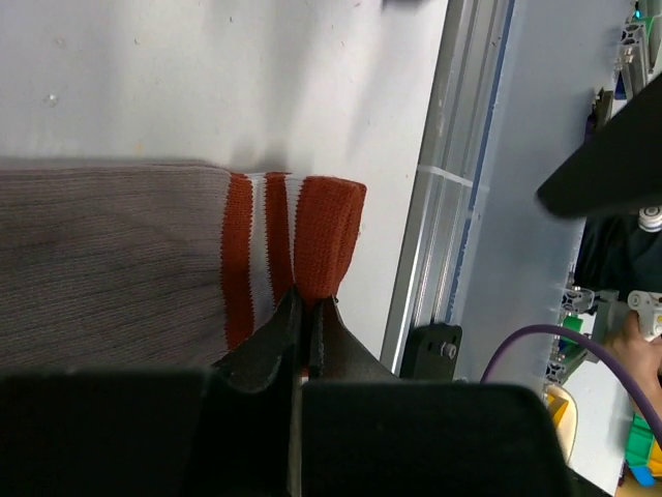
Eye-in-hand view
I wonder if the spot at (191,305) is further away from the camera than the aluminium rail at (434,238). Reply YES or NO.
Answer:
NO
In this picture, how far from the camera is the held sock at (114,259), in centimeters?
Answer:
12cm
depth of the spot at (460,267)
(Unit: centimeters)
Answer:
31cm
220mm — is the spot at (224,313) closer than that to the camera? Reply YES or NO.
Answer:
YES
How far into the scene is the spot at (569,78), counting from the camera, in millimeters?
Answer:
445mm
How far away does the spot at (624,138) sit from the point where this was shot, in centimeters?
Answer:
11cm
